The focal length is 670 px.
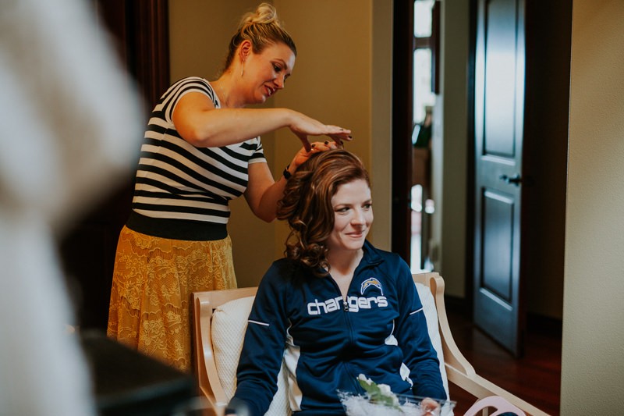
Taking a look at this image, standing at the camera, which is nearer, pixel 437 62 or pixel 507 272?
pixel 507 272

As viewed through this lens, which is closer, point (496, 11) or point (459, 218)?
point (496, 11)

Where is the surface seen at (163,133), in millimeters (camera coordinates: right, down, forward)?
(-391, -195, 1755)

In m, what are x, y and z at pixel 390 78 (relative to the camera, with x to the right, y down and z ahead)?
(0.32, -0.53, 2.73)

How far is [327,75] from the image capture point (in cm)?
293

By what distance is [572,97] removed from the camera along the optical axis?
6.18 ft

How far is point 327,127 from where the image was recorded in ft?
5.15

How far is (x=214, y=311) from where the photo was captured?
6.07ft

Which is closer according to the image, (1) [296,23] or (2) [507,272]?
(1) [296,23]

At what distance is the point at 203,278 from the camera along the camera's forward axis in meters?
1.84

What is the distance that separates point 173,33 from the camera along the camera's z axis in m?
3.03

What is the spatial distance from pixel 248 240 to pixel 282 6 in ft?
3.81

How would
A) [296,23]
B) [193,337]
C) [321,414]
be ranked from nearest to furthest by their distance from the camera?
1. [321,414]
2. [193,337]
3. [296,23]

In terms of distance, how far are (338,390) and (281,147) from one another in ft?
6.64

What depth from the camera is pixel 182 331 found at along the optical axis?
181 centimetres

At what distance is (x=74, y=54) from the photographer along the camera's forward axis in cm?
25

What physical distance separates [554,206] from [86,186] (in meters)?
4.06

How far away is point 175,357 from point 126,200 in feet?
4.98

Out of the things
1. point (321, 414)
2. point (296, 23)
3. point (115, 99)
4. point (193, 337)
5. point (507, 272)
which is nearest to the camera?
point (115, 99)

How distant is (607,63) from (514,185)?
193 cm

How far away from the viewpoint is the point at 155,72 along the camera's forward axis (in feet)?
9.78

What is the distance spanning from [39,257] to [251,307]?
147 cm

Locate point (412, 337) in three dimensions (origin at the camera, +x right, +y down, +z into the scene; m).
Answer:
(0.26, 0.33, 1.71)
